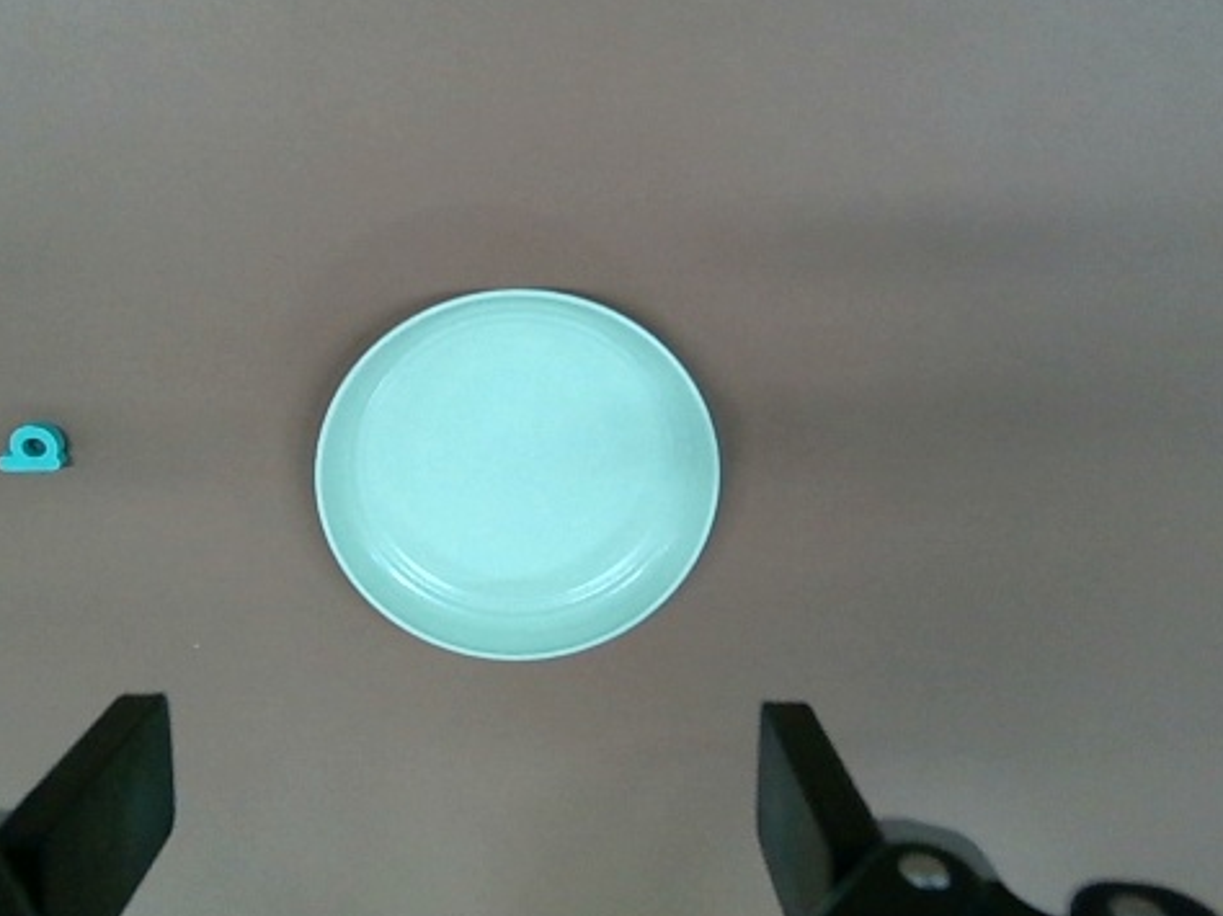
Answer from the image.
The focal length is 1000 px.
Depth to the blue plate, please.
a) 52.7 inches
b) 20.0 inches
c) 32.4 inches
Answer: b) 20.0 inches
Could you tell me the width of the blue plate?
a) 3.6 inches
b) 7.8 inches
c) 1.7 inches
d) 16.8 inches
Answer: b) 7.8 inches
